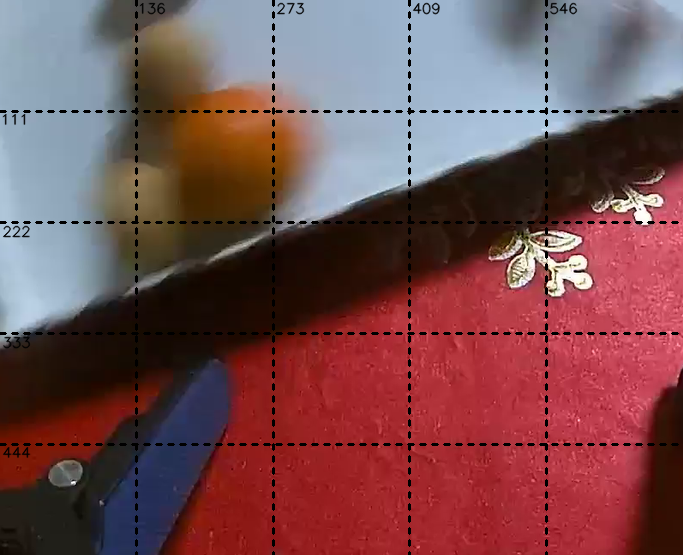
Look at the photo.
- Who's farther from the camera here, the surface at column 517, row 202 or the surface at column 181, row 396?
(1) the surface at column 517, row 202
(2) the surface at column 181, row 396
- 1
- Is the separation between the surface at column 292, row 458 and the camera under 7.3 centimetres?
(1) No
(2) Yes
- 1
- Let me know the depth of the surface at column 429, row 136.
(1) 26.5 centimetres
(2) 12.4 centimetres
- 2
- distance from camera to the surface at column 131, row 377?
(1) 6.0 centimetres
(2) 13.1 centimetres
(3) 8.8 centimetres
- 2
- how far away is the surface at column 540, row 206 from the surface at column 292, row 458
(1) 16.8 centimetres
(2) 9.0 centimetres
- 2
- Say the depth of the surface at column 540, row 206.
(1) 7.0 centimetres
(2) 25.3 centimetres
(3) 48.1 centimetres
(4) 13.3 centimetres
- 4
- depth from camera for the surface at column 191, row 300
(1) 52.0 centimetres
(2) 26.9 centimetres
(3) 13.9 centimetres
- 3
